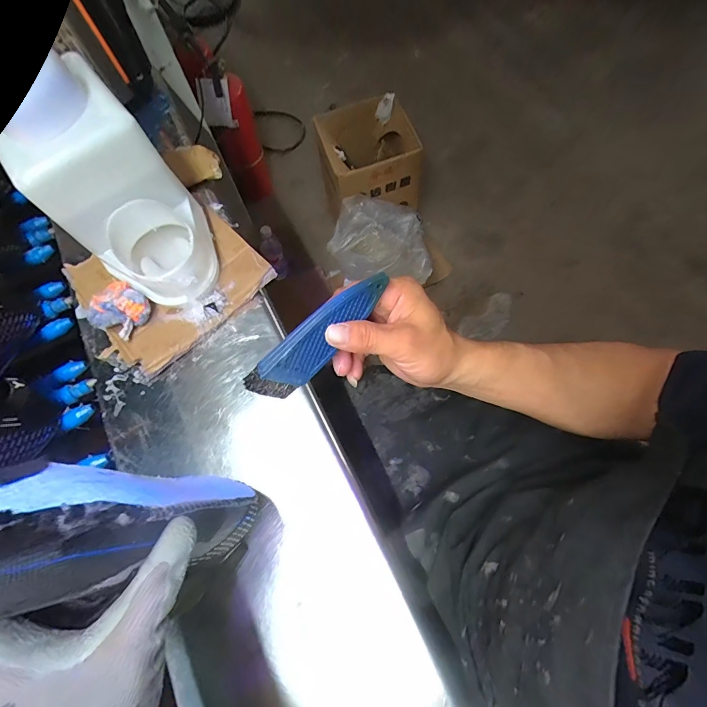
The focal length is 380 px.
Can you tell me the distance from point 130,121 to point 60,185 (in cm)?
10.1

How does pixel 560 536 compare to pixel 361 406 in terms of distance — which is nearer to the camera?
pixel 560 536

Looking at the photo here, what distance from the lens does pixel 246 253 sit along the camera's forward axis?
1.647 feet

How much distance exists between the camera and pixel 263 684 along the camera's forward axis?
35.1 cm

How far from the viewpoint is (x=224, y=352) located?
1.516 feet

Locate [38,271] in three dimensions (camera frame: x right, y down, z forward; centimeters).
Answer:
(-47.8, -12.4, 58.2)

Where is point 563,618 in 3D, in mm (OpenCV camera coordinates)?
(120, 151, 219)

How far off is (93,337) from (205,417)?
0.192m

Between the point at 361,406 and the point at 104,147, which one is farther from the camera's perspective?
the point at 361,406

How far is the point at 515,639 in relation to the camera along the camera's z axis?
10.98 inches

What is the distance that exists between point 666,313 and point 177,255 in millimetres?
1441

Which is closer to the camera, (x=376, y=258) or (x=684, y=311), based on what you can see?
(x=376, y=258)

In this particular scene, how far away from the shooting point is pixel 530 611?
274 millimetres

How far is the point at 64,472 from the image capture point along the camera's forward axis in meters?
0.231

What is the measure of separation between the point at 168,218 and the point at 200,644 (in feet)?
1.441

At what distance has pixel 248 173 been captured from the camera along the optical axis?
4.369 ft

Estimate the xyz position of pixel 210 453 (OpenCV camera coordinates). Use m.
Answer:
(-0.156, 0.110, 0.421)

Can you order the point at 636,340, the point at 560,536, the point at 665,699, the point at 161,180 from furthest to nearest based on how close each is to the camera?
the point at 636,340
the point at 161,180
the point at 560,536
the point at 665,699

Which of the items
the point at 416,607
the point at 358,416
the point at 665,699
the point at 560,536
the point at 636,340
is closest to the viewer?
the point at 665,699

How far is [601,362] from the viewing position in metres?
0.342

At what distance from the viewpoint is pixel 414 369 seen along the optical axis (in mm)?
296

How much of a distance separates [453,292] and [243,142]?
0.846m

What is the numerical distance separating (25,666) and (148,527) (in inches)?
3.03
